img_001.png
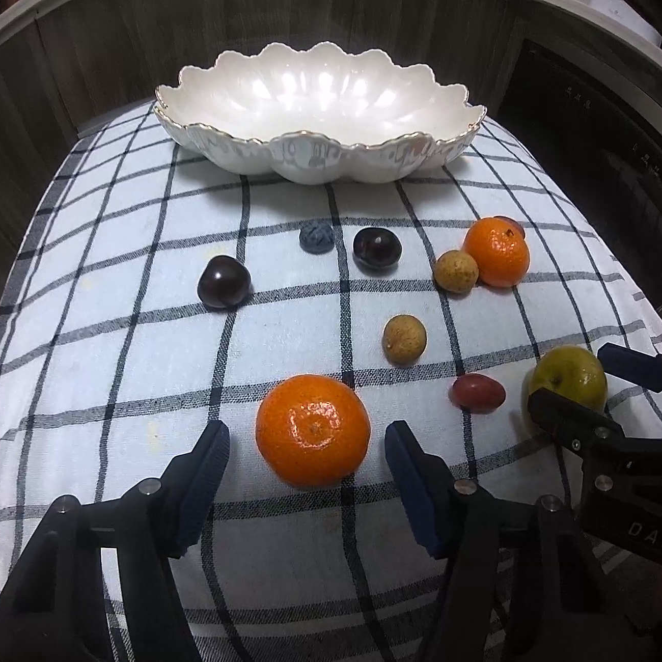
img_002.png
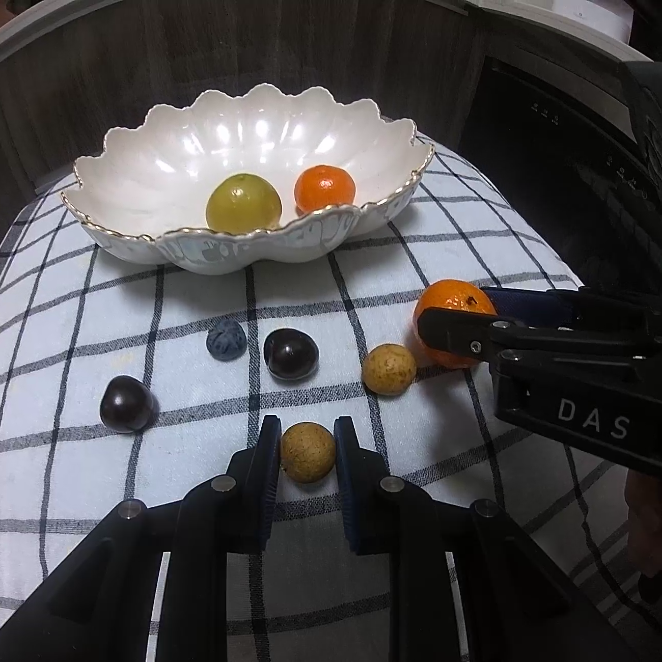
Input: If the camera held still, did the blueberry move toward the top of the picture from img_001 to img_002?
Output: No.
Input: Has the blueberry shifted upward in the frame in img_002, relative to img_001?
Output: No.
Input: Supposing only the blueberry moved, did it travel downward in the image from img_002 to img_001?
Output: No.
